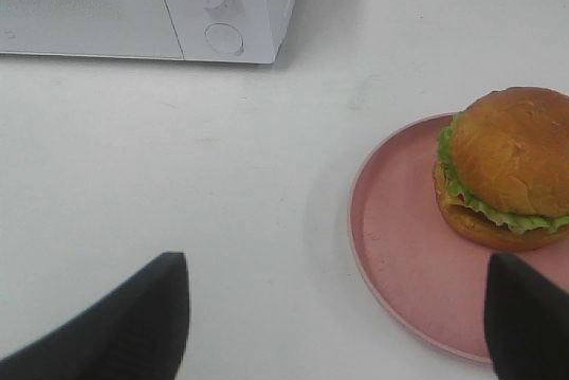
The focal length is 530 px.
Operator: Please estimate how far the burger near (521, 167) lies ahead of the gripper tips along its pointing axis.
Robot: ~20.4 cm
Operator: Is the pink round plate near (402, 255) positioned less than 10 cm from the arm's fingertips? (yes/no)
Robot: no
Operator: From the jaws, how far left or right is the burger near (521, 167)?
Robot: right 11.9 cm
